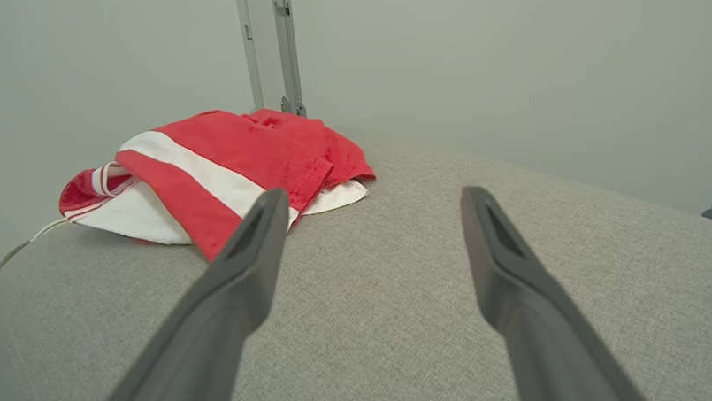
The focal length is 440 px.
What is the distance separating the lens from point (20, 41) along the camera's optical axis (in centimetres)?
78.1

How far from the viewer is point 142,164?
42.5 centimetres

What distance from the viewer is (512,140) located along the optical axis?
2.712ft

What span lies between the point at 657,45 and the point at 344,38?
64.6 cm

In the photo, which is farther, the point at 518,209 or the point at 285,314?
the point at 518,209

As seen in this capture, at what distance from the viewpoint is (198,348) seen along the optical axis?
0.230 feet

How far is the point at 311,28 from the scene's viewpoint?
109.2 cm

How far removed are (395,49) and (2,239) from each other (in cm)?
89.8

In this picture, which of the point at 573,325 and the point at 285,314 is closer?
the point at 573,325

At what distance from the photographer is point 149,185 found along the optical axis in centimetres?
39.7

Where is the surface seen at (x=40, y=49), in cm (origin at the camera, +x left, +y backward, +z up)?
(60.3, -80.5, 28.8)

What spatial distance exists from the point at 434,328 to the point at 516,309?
0.227 meters

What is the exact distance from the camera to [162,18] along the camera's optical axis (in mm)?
934

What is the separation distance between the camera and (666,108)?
62.6cm

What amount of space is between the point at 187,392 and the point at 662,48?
0.749 metres

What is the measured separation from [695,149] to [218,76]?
3.217 feet

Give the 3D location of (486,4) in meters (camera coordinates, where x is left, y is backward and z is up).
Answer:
(-0.233, -0.751, 0.348)

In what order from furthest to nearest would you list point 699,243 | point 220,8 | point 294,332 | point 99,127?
point 220,8 > point 99,127 > point 699,243 > point 294,332

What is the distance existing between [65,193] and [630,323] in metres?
0.495

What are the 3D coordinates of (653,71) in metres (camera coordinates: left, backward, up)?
(-0.437, -0.619, 0.189)

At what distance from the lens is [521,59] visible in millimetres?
749

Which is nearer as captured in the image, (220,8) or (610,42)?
(610,42)

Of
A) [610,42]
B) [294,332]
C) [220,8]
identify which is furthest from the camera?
[220,8]
